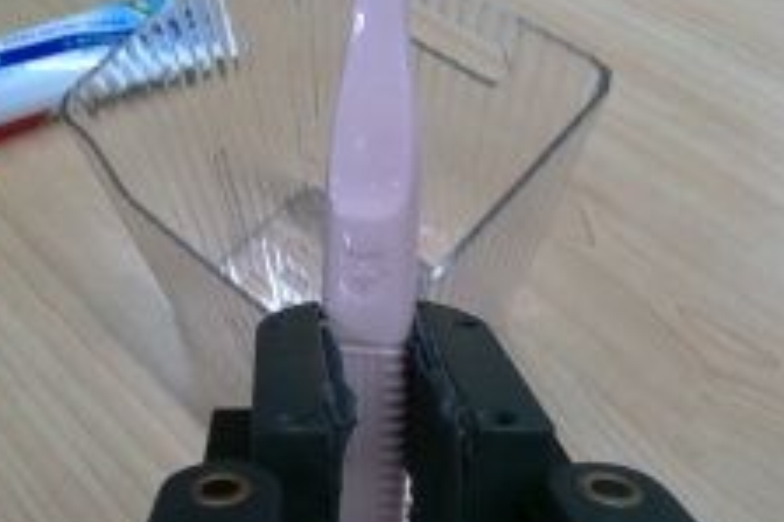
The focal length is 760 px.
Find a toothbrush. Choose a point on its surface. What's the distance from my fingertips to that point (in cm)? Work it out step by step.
Where the fingertips would meet: pixel (359, 365), depth ≈ 11.2 cm
Toothbrush: pixel (369, 264), depth ≈ 9.6 cm
Forward = object depth - fingertip depth = 9.6 - 11.2 = -1.6 cm
Right of the fingertips ≈ 0.0 cm
Down from the fingertips ≈ -1.4 cm
Straight-line distance = √(forward² + right² + down²) = √((-1.6)² + 0.0² + (-1.4)²) = 2.1 cm
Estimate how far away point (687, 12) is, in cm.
34.2
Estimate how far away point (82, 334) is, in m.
0.288
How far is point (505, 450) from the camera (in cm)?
7.5
